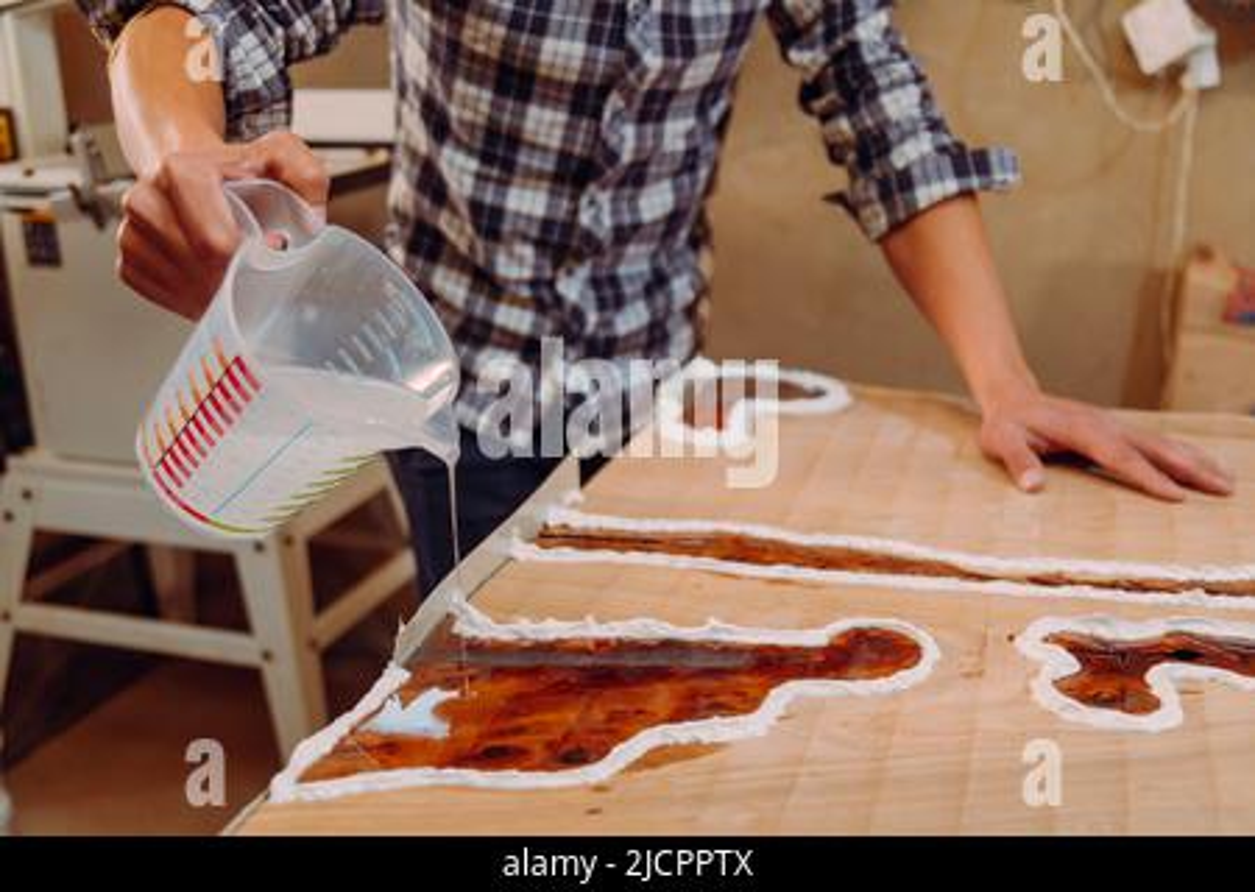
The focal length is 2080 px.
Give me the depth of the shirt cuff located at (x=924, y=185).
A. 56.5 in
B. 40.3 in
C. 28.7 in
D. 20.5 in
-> A. 56.5 in
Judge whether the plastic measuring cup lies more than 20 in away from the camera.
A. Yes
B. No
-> A. Yes
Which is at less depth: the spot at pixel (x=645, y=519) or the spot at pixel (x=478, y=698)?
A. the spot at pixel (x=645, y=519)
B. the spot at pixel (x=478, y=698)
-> B. the spot at pixel (x=478, y=698)
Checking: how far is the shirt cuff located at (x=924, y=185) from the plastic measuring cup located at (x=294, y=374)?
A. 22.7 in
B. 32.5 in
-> A. 22.7 in
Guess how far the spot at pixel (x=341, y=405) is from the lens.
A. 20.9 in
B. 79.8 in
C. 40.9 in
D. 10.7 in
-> C. 40.9 in
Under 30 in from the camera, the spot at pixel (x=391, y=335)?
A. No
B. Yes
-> A. No
